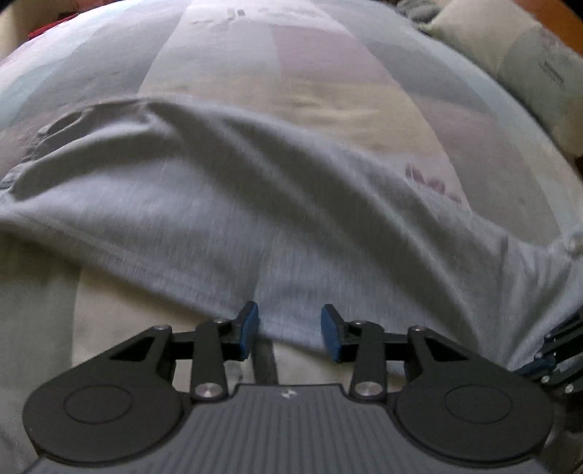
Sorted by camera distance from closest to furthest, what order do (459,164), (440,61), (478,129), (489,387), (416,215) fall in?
(489,387), (416,215), (459,164), (478,129), (440,61)

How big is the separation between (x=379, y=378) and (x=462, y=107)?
1.650 feet

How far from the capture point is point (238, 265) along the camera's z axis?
172mm

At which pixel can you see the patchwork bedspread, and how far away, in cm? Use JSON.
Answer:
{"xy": [328, 73], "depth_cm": 32.7}

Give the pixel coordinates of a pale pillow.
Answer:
(528, 61)

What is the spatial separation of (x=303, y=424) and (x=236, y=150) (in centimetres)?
18.8

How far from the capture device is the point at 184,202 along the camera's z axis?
0.18 m

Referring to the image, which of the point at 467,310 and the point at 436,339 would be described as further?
the point at 467,310

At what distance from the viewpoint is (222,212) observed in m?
0.18

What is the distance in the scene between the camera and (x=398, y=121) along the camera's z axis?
0.30 metres

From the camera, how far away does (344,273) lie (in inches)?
7.12

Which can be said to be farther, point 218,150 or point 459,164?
point 459,164

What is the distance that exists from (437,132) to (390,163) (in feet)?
0.41

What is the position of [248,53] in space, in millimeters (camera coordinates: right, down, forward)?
(-62, -286, 327)

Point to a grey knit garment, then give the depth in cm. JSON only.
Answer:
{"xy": [226, 204], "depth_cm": 18.6}

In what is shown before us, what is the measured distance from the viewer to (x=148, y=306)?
0.16m

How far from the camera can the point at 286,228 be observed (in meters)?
0.19

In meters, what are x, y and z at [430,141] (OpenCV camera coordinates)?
(0.175, -0.131, 0.291)

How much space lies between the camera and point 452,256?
195mm

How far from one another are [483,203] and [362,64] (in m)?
0.29
